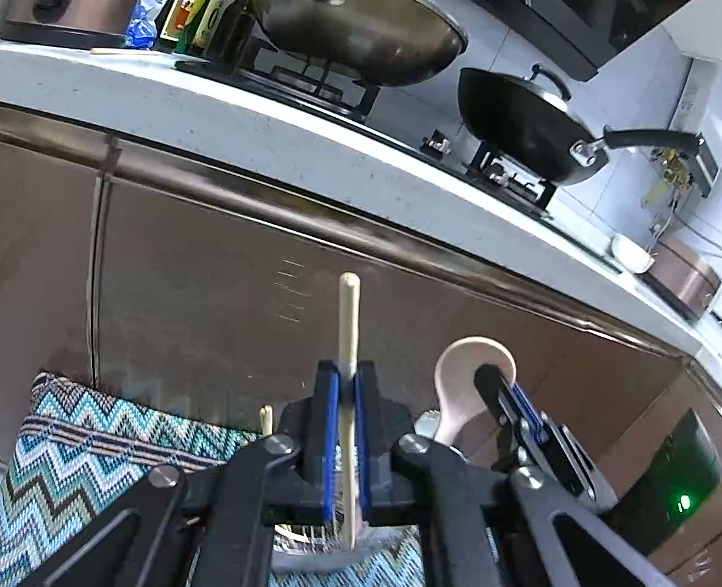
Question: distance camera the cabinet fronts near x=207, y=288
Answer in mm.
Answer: The cabinet fronts near x=207, y=288 sits about 299 mm away.

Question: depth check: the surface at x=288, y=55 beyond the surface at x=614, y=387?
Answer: No

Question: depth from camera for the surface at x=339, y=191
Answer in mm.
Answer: That's 266 mm.

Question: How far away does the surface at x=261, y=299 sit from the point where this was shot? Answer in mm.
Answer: 316 mm or so.

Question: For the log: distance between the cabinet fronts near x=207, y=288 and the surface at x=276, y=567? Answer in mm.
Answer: Just about 265 mm.

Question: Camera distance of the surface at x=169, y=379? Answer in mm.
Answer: About 351 mm from the camera.

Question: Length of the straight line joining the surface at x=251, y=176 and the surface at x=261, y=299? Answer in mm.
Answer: They're about 110 mm apart.

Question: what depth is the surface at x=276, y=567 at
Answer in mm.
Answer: 270 mm or so.

